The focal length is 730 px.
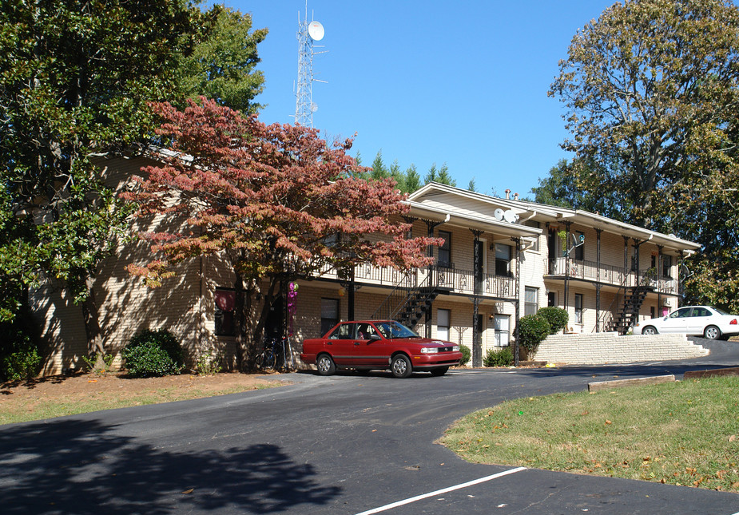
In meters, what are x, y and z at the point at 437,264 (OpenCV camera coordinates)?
(2.70, 0.29, 29.18)

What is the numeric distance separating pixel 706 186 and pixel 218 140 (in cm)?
2968

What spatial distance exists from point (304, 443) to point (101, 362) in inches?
514

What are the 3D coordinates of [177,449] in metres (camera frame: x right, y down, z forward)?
(-2.67, 2.68, 10.12)

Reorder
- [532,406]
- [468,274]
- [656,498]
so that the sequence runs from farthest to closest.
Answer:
[468,274]
[532,406]
[656,498]

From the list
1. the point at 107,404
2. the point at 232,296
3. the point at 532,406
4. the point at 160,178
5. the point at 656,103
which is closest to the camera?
the point at 532,406

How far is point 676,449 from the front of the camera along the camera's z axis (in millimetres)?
8498

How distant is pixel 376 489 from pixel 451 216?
2045 cm

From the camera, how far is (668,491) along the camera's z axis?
285 inches

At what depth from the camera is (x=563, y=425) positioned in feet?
34.0

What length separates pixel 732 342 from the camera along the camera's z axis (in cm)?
2948

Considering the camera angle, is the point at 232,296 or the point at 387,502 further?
the point at 232,296

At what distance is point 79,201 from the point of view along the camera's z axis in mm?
19248

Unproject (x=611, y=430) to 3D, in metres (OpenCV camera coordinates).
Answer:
(3.18, 2.28, 9.66)

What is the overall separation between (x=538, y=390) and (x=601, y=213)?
119 ft

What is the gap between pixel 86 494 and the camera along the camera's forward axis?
775 cm

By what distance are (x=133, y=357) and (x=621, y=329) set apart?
25089 millimetres

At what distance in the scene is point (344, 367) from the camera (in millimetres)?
20706

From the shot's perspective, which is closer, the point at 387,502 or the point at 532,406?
the point at 387,502

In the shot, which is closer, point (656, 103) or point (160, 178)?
point (160, 178)

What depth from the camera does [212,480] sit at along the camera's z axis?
27.3ft

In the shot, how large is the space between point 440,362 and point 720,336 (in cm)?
1726

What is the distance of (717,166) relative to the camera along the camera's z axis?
4139cm
